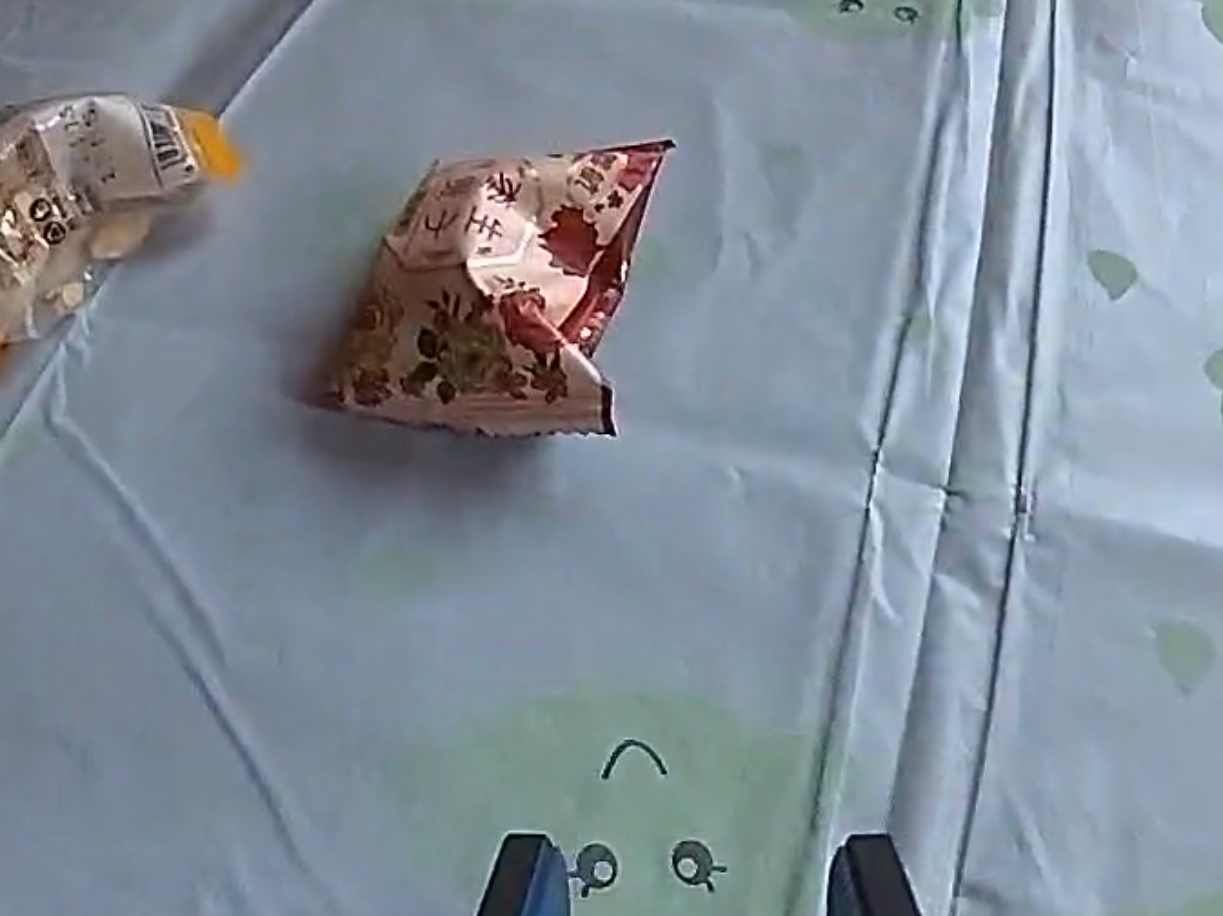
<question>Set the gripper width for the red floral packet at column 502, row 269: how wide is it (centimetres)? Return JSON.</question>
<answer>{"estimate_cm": 4.6}</answer>
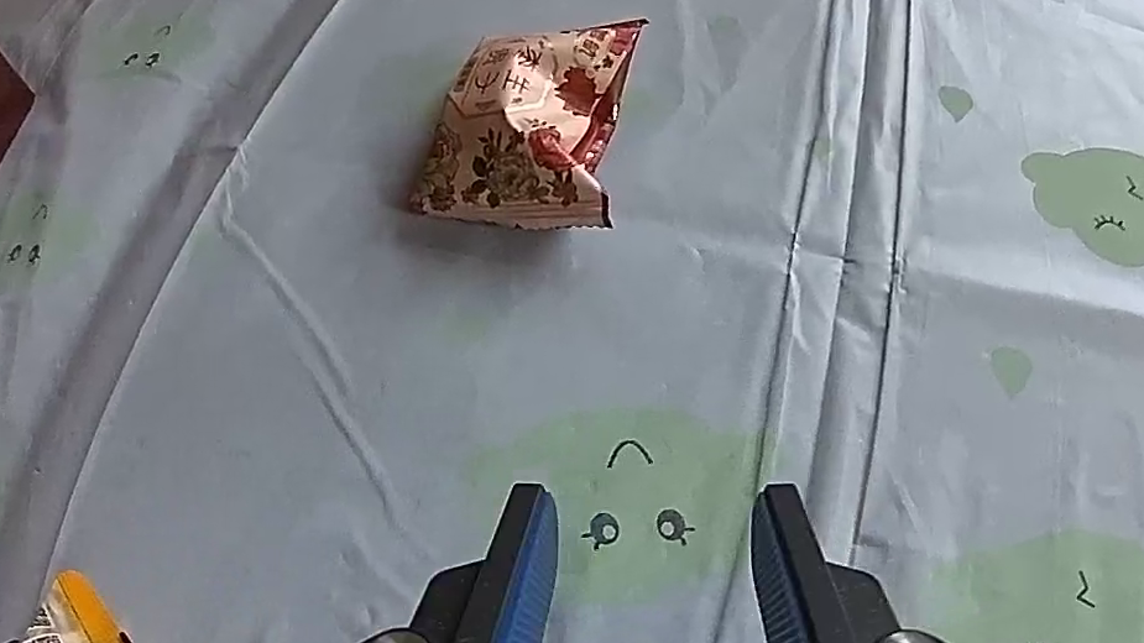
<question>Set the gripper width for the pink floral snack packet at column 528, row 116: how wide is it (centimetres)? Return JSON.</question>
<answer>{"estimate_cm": 4.5}</answer>
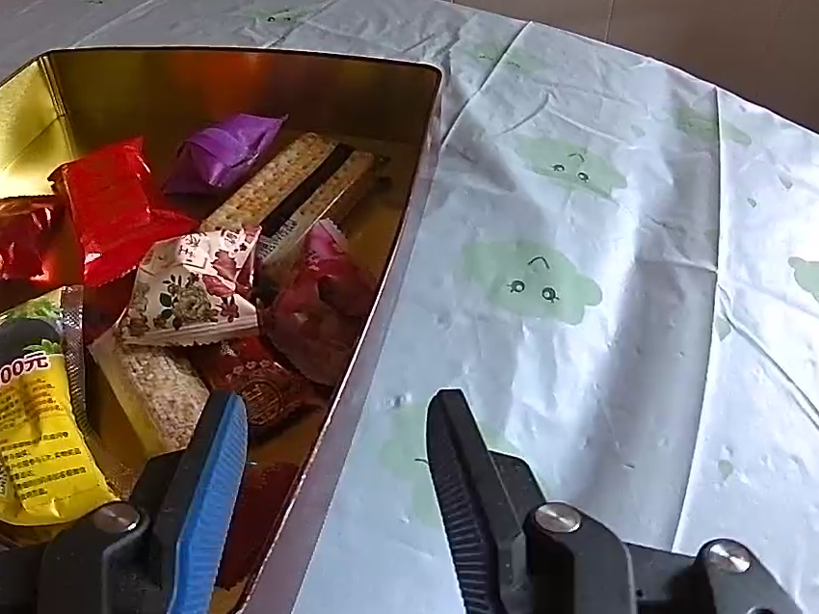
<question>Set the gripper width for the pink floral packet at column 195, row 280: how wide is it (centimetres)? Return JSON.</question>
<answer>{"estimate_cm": 4.3}</answer>
